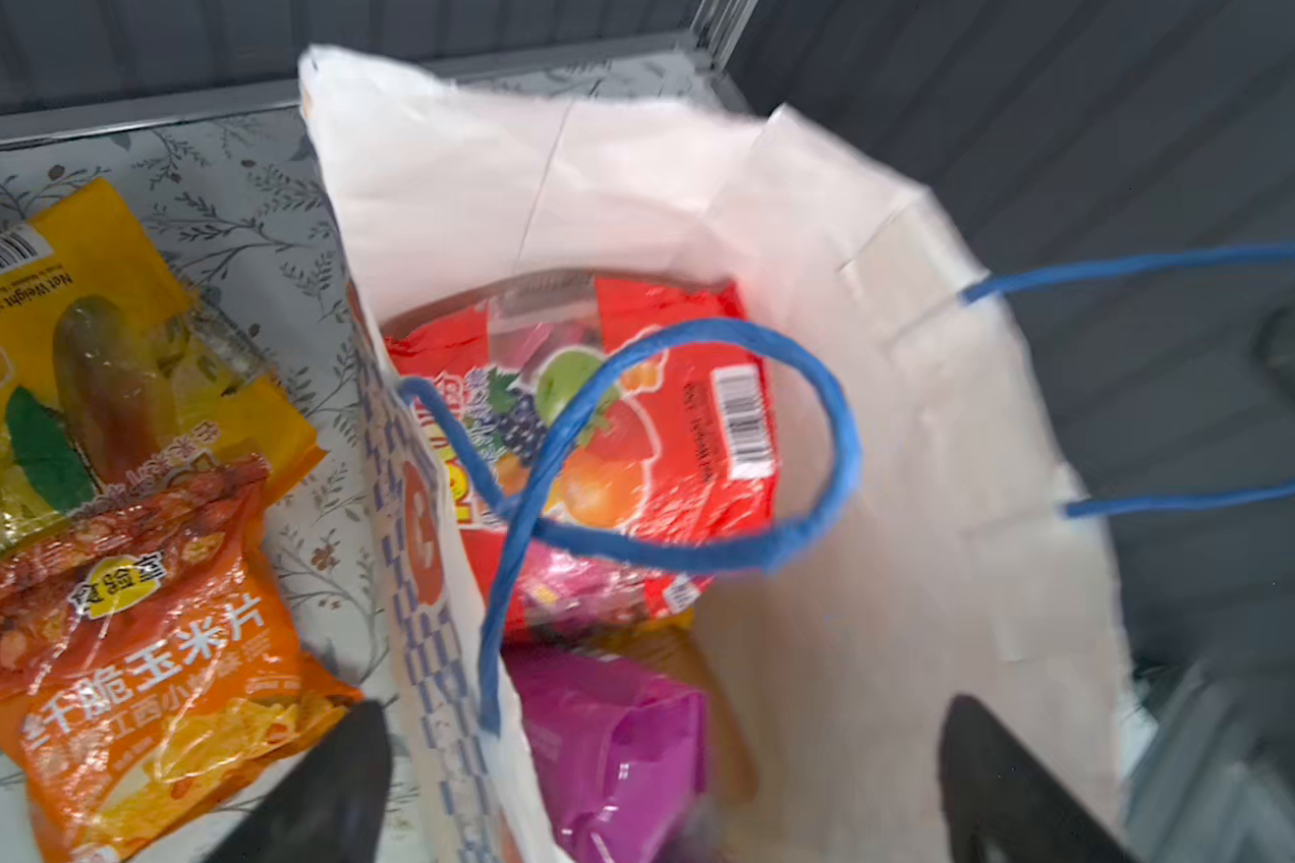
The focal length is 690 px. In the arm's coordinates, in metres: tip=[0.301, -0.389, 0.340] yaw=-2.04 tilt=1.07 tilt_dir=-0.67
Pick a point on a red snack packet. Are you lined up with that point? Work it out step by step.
Red snack packet: pixel (616, 424)
Where the gripper would land, going straight down: (538, 773)
Error right in the image ≈ 0.040 m
Error up in the image ≈ 0.125 m
Image right, in the arm's axes = (cos(yaw), sin(yaw)) = (cos(-2.04), sin(-2.04)) = (-0.452, -0.892)
Image up, in the arm's axes = (-sin(yaw), cos(yaw)) = (0.892, -0.452)
Move = error right * image right + error up * image up = 0.040 * (-0.452, -0.892) + 0.125 * (0.892, -0.452) = (0.093, -0.092) m
Target = tip + move = (0.301, -0.389) + (0.093, -0.092) = (0.394, -0.481) m
Length of the move = sqrt(0.093^2 + (-0.092)^2) = 0.131 m
Lined up (within 0.02 m)? 0.131 >= 0.02, so no
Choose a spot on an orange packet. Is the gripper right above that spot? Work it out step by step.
Orange packet: pixel (141, 666)
Where the gripper would land, going straight down: (538, 773)
Error right in the image ≈ -0.132 m
Error up in the image ≈ 0.044 m
Image right, in the arm's axes = (cos(yaw), sin(yaw)) = (cos(-2.04), sin(-2.04)) = (-0.452, -0.892)
Image up, in the arm's axes = (-sin(yaw), cos(yaw)) = (0.892, -0.452)
Move = error right * image right + error up * image up = -0.132 * (-0.452, -0.892) + 0.044 * (0.892, -0.452) = (0.099, 0.098) m
Target = tip + move = (0.301, -0.389) + (0.099, 0.098) = (0.400, -0.291) m
Length of the move = sqrt(0.099^2 + 0.098^2) = 0.139 m
Lined up (within 0.02 m)? 0.139 >= 0.02, so no
